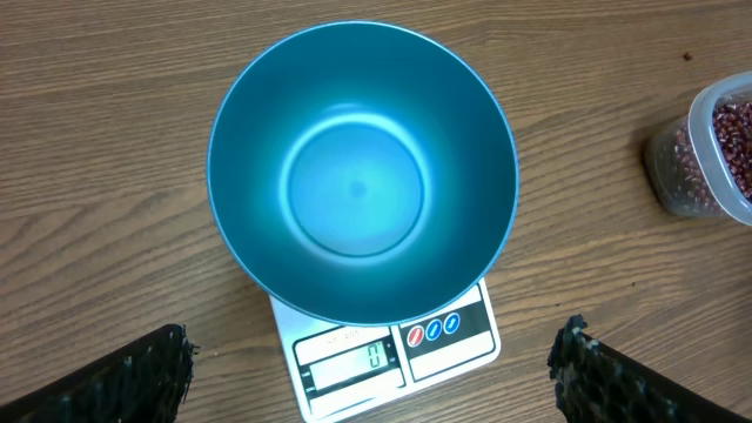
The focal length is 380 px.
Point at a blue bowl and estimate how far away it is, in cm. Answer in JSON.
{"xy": [364, 172], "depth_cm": 26.6}
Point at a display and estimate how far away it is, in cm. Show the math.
Position in the image: (361, 360)
Edges: (313, 377), (385, 352)
Size in the image = √((385 − 313)² + (377 − 352)²) = 76 px
True size ≈ 5.2 cm
Distance = focal length × true size ÷ size in the image = 380 × 5.2 ÷ 76 = 26.0 cm
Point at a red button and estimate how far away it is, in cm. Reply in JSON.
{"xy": [416, 333], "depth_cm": 27.2}
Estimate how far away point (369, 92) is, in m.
0.255
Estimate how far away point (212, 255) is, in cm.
27.6
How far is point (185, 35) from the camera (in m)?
0.302
